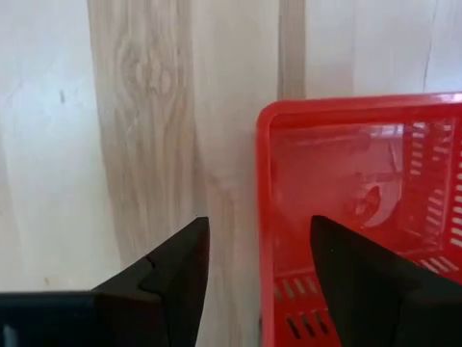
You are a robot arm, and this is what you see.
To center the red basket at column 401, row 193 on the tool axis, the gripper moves 10 cm to the right and 2 cm down.
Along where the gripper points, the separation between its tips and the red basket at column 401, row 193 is 8 cm.
